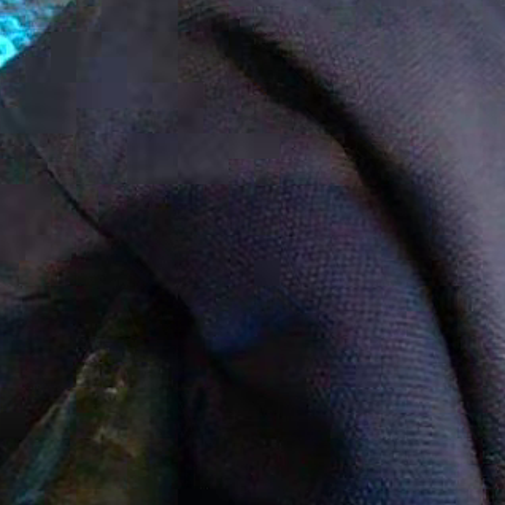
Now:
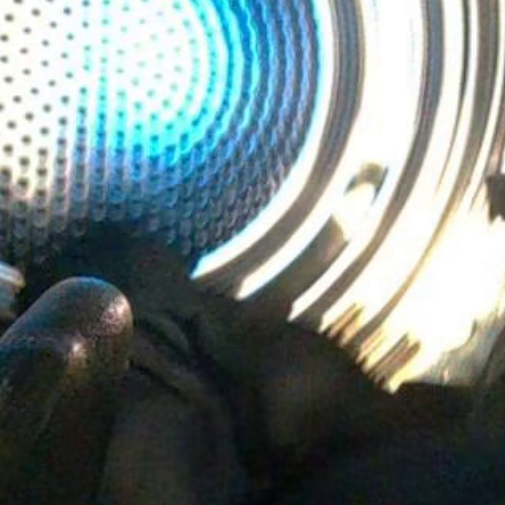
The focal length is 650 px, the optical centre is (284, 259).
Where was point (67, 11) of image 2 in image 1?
out of view
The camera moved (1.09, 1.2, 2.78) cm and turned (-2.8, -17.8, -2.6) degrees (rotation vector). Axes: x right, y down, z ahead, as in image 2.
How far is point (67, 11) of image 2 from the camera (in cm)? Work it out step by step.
Same point in image 1: out of view, so can't triangulate
Depth ≈ 45.7 cm
